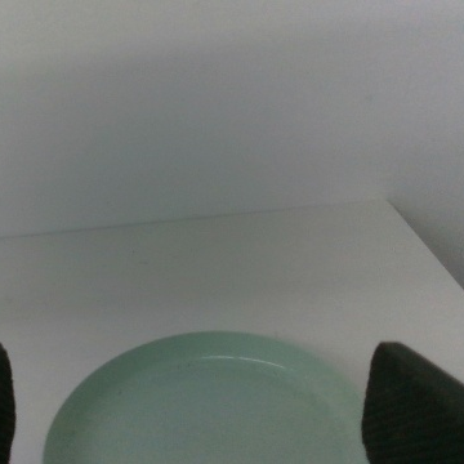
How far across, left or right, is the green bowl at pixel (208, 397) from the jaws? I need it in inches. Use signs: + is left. -1.1
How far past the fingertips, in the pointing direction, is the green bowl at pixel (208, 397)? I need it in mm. 220
